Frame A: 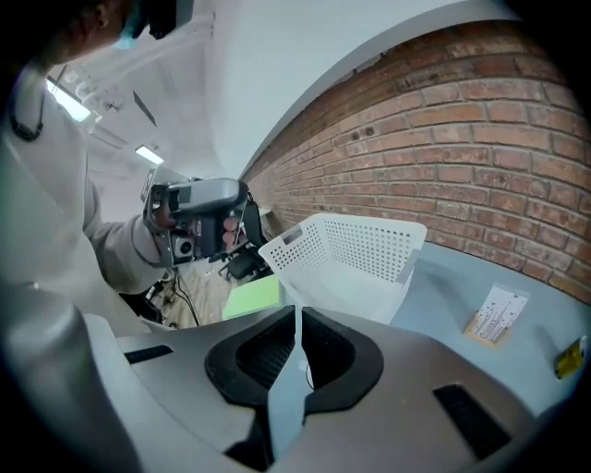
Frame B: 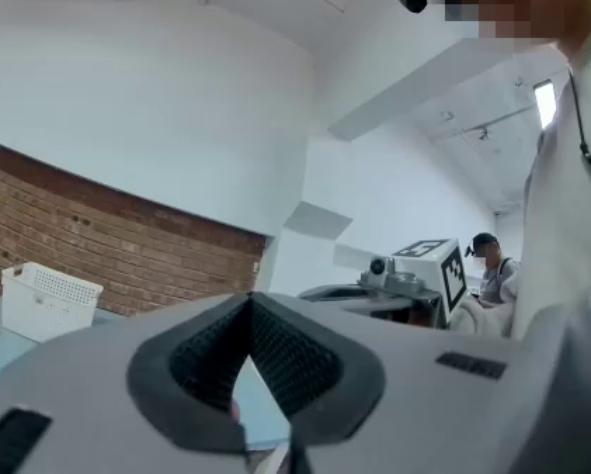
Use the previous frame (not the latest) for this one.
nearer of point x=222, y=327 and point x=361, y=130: point x=222, y=327
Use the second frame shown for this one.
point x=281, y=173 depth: 1282 millimeters
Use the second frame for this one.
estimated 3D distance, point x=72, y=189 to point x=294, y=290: 1393 millimeters
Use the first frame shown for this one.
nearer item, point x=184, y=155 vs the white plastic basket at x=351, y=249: the white plastic basket at x=351, y=249
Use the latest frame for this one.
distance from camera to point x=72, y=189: 734 millimeters
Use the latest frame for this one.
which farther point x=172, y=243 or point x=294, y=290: point x=294, y=290
